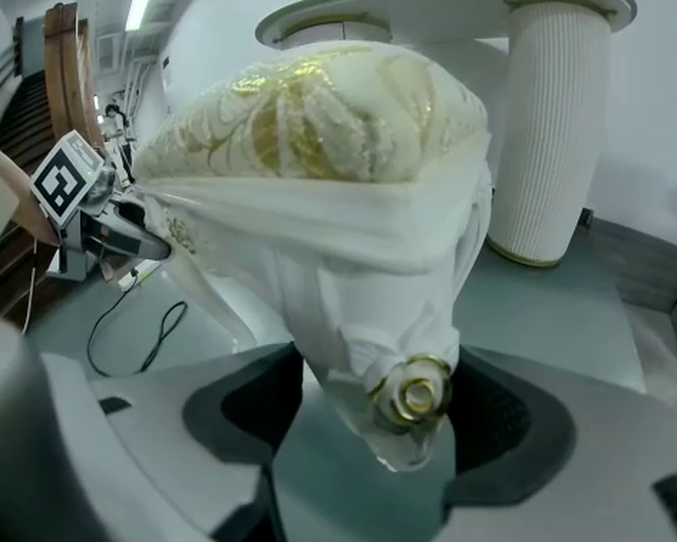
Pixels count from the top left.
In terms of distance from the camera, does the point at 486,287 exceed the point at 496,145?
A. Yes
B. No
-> B.
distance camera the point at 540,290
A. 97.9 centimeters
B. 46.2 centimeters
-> B.
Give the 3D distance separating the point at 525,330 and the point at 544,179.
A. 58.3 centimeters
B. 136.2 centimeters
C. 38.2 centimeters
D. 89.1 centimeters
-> C.
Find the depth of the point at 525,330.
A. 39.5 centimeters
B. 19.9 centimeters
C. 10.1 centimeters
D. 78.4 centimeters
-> A.
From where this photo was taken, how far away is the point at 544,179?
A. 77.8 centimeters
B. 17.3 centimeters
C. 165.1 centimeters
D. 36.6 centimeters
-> D.
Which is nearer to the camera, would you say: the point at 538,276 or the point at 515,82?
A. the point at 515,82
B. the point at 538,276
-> A.
